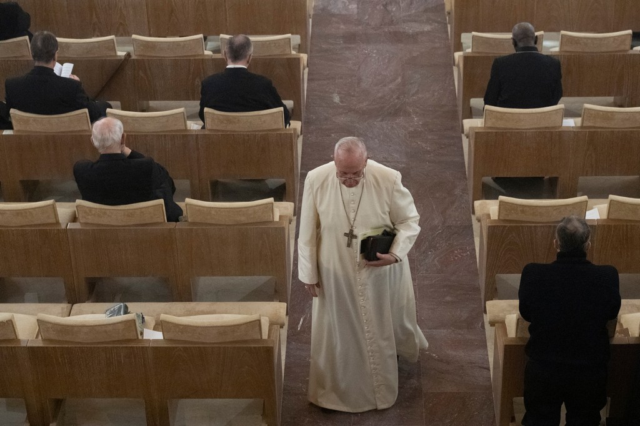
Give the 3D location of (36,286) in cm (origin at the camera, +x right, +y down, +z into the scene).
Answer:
(-176, 46, 1093)

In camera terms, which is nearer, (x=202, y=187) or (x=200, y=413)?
(x=200, y=413)

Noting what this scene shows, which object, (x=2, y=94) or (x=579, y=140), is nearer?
(x=579, y=140)

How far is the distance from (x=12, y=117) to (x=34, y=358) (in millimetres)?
3774

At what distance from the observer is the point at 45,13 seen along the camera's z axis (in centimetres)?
1609

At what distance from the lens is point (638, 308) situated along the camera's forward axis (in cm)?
927

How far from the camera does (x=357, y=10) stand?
57.7 ft

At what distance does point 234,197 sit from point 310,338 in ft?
9.23

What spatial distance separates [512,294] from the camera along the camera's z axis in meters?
10.4

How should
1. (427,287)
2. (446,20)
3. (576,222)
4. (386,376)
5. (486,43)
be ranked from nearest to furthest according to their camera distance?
(576,222)
(386,376)
(427,287)
(486,43)
(446,20)

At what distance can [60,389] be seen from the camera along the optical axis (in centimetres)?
829

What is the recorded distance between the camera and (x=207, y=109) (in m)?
11.5

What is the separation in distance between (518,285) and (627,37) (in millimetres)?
3651

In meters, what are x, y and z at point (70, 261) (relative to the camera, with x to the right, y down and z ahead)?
(-1.41, 0.27, 9.90)

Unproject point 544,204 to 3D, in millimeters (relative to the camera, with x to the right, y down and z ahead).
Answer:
(1224, -46, 9578)

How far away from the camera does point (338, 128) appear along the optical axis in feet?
45.3

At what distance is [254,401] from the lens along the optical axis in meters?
9.24

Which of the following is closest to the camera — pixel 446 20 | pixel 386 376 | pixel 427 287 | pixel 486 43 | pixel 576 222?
pixel 576 222

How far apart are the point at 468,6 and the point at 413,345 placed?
22.4ft

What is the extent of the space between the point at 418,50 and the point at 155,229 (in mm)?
6684

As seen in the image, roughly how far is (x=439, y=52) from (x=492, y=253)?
6.10 metres

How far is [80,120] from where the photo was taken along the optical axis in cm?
1162

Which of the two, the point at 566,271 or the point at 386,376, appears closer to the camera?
the point at 566,271
